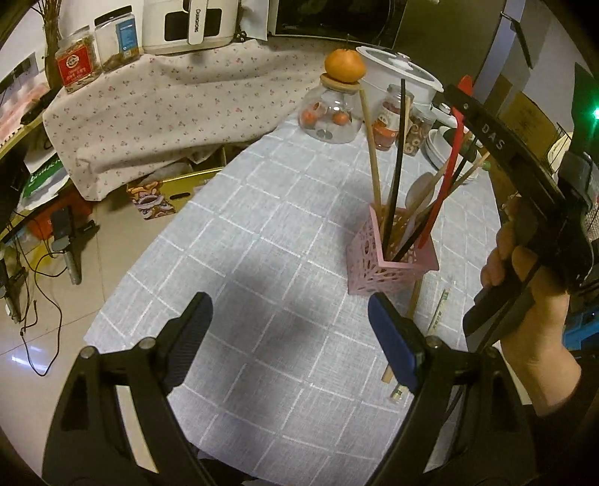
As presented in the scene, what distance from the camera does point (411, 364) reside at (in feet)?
0.214

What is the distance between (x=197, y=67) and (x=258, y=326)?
1.758 ft

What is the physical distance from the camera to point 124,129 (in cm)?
39.8

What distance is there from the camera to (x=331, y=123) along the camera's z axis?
416 millimetres

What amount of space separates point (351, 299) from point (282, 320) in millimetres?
94

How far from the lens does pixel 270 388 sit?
0.214 m

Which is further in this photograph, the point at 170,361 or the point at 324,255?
the point at 324,255

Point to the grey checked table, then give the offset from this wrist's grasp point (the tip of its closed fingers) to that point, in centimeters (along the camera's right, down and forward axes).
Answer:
[262,261], offset (-3.4, -0.1, 16.3)

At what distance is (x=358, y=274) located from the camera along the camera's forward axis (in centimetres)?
26.0

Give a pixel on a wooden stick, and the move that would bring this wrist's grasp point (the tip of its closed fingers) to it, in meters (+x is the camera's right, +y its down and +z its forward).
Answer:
(414, 298), offset (0.181, 0.056, 0.160)

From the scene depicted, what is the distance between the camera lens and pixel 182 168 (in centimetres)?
54.5

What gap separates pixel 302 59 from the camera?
1.634 feet

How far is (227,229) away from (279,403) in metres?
0.234

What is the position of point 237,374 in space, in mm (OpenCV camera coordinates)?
(-58, 155, 218)

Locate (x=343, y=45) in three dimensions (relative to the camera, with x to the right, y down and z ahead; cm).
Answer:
(15.9, -56.2, 49.3)

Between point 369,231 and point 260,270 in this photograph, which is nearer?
point 369,231

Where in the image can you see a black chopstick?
(398, 157)

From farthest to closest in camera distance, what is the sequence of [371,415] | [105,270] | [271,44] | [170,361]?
[105,270]
[271,44]
[371,415]
[170,361]

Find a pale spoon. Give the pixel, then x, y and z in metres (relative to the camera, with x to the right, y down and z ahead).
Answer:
(419, 194), at (0.139, -0.044, 0.216)

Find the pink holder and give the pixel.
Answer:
[379,265]

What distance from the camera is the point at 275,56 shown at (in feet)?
1.488

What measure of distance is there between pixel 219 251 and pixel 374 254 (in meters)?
0.192
